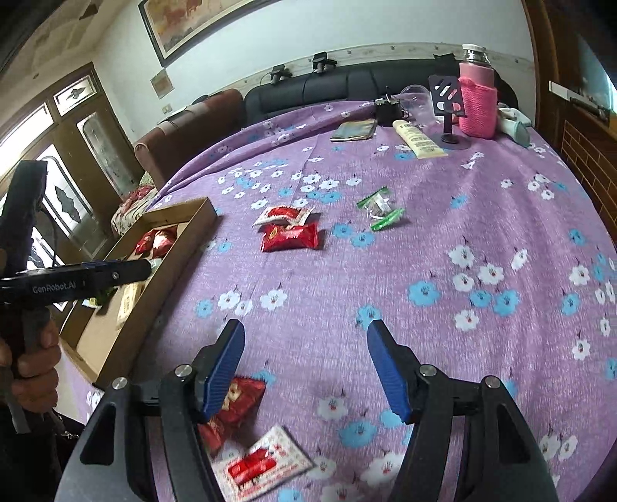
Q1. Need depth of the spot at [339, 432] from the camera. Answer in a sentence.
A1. The camera depth at the spot at [339, 432] is 4.8 in.

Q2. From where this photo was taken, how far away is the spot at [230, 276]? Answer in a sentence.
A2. From the lens, the spot at [230, 276] is about 9.9 in away.

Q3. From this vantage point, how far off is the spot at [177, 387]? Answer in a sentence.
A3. Along the camera's viewing axis, the spot at [177, 387] is 2.6 in out.

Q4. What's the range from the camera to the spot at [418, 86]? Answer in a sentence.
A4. The spot at [418, 86] has a depth from the camera of 14.3 in.

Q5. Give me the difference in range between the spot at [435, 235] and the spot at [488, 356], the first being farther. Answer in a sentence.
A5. From the viewpoint, the spot at [435, 235] is farther than the spot at [488, 356] by approximately 3.4 in.

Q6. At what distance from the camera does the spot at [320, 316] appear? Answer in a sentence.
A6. The spot at [320, 316] is at a depth of 7.4 in.

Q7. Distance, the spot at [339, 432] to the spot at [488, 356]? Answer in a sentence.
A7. As the crow flies, the spot at [339, 432] to the spot at [488, 356] is 4.5 in.

